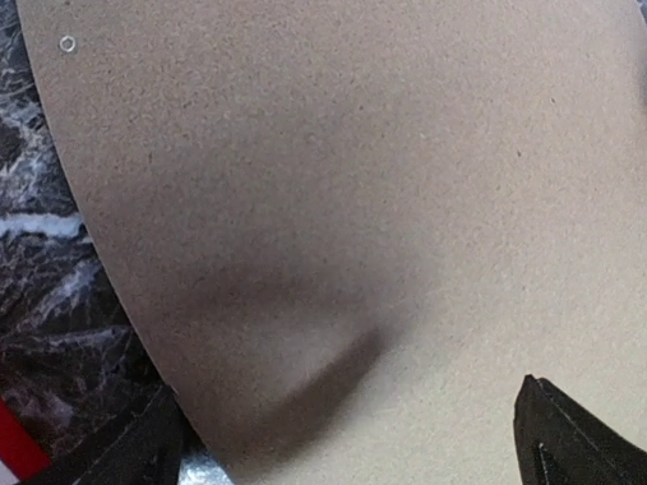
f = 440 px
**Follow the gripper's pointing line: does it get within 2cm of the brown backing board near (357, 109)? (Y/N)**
N

